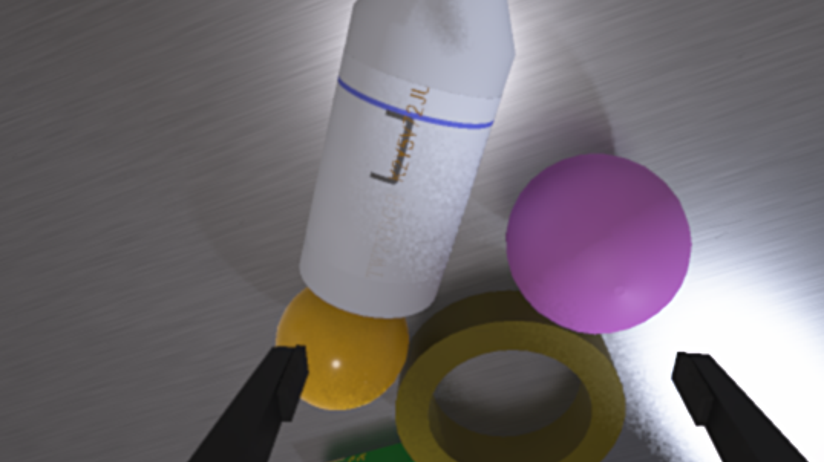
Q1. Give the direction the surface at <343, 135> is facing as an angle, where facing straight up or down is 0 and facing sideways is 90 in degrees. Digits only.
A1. 45

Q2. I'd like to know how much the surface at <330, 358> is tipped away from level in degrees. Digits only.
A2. 23

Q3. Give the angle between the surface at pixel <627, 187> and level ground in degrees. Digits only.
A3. 62

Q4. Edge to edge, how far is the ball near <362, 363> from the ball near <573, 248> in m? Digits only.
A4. 0.051

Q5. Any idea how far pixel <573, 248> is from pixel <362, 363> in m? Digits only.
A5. 0.092

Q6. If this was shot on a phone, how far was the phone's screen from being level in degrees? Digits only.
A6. 27

